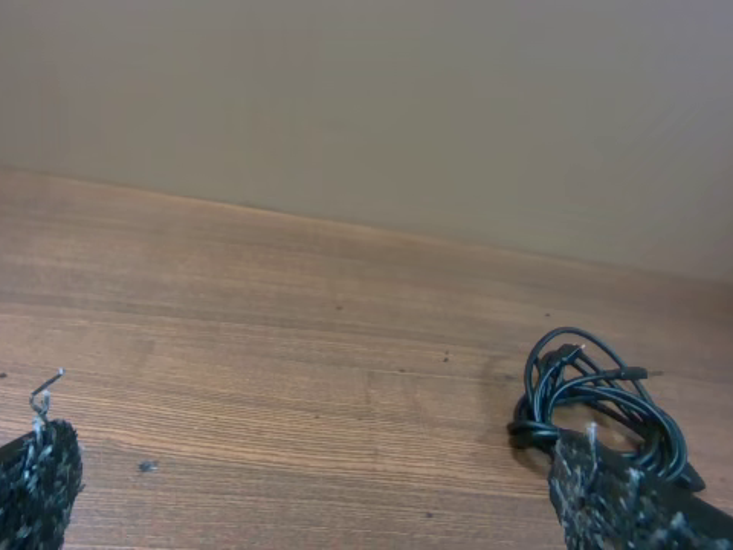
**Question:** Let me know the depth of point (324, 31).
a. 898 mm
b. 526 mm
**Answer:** b

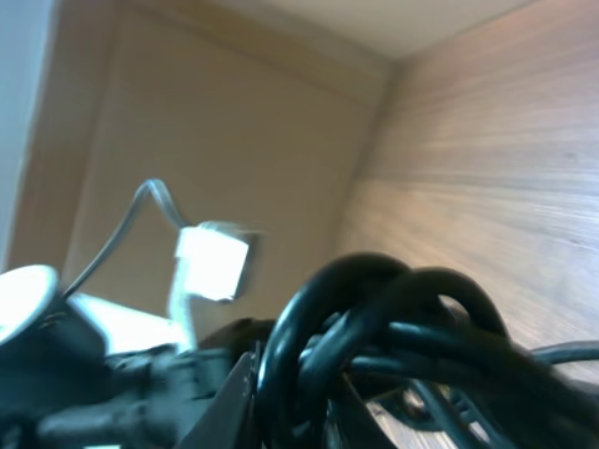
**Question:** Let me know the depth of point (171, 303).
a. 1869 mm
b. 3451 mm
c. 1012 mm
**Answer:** c

